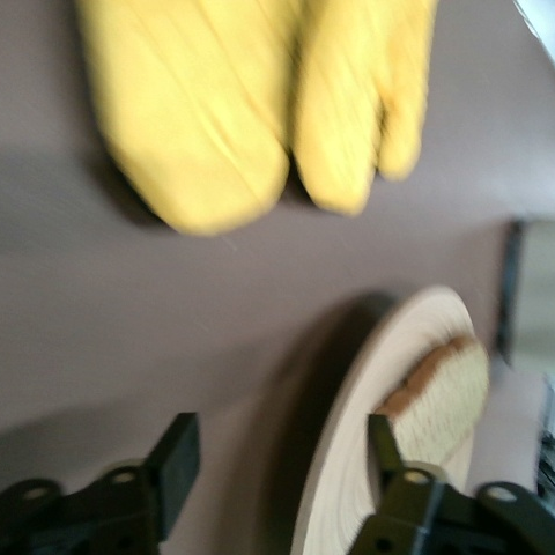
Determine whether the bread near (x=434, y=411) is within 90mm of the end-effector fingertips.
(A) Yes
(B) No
(B) No
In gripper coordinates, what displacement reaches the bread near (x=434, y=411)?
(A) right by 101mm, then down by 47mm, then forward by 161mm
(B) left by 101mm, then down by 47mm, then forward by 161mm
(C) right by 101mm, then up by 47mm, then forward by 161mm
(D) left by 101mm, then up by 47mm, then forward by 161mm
(A) right by 101mm, then down by 47mm, then forward by 161mm
